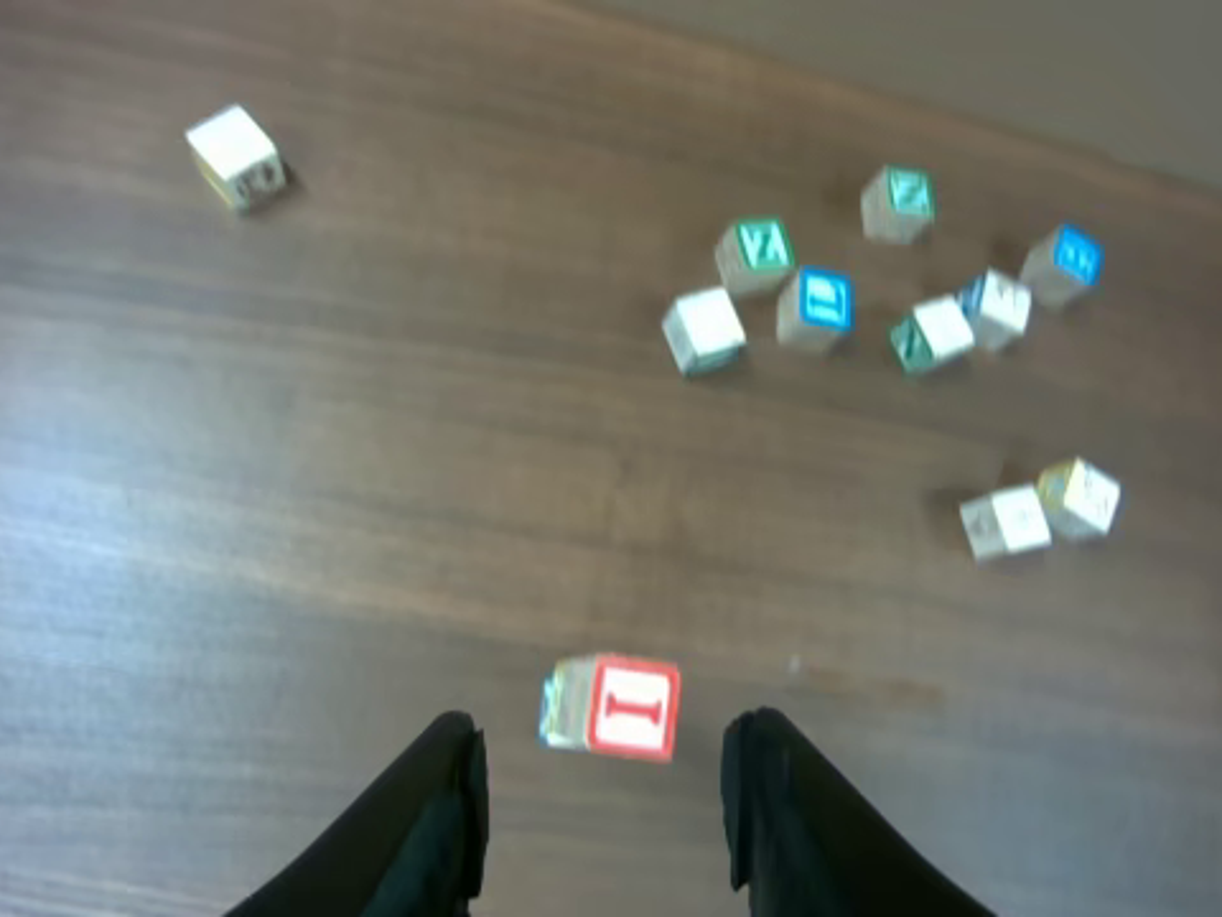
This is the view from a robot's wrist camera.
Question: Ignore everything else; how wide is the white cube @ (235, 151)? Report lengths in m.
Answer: 0.034 metres

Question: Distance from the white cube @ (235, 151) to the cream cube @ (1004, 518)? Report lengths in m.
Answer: 0.428 metres

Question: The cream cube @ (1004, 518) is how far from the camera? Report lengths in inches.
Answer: 17.0 inches

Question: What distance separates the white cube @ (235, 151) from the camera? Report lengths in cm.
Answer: 39.7 centimetres

